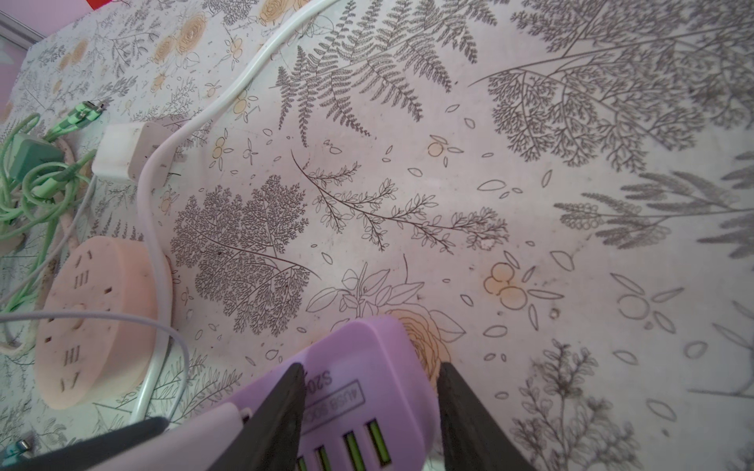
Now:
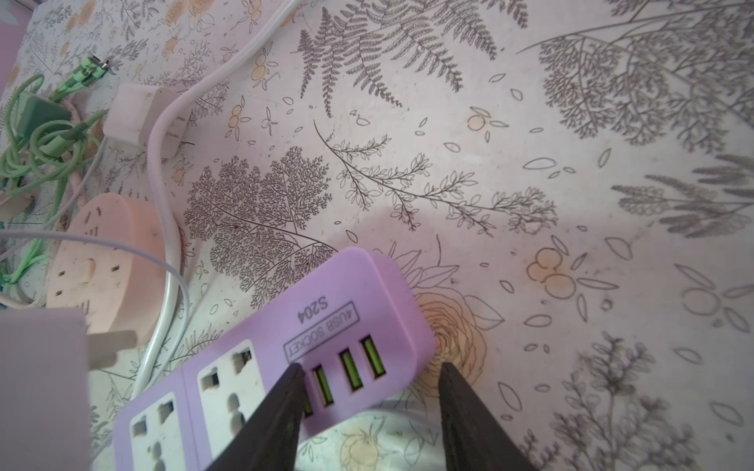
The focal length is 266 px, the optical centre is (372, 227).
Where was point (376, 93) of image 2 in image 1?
[347, 124]
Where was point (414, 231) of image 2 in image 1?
[383, 251]
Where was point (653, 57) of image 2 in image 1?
[583, 88]
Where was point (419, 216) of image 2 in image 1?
[387, 237]
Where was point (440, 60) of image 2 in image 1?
[402, 93]
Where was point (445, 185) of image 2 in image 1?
[409, 208]
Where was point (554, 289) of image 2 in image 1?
[508, 301]
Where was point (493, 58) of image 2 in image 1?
[448, 90]
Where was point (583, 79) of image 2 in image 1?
[526, 108]
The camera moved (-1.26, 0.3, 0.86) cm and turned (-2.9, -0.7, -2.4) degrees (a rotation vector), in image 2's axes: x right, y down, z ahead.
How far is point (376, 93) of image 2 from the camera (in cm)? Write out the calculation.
Same point in image 1: (347, 124)
Lens distortion: small, but non-square pixels can throw off triangulation
Depth by eye ≈ 14.5 cm
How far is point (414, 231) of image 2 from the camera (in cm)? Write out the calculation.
Same point in image 1: (383, 251)
Lens distortion: small
Without the rotation = (383, 251) rotated by (2.9, 0.7, 2.4) degrees = (385, 238)
Disparity in x = 385 - 414 = -29 px
Pixels from centre = 385 - 372 = 13 px
Depth = (focal length × move right - pixels from centre × move ahead) / disparity = (266 × (-1.26) - 13 × 0.86) / (-29) = (-335.16 - 11.18) / (-29) = -346.34 / (-29) = 11.9 cm
